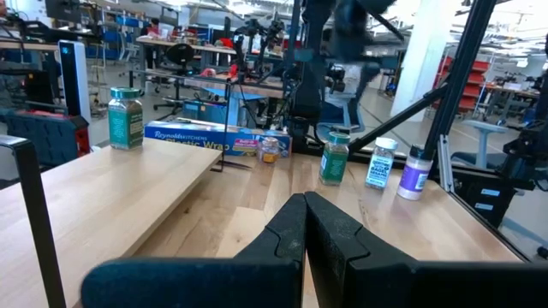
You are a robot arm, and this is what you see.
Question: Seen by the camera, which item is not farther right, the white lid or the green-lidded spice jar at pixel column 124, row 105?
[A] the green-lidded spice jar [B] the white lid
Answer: A

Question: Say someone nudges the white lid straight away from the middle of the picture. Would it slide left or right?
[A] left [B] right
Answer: B

